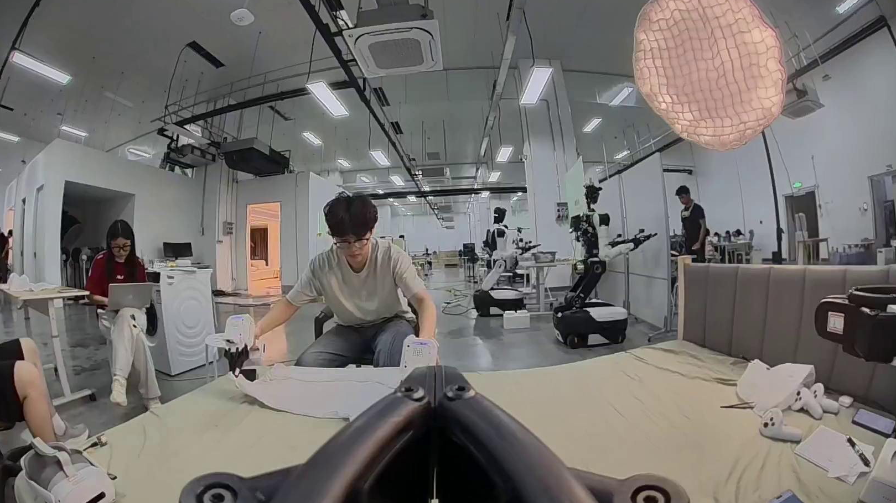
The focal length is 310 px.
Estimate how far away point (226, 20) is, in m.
3.975
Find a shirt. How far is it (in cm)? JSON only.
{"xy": [371, 295], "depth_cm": 150.0}
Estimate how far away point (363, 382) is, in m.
1.050
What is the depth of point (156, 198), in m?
5.269
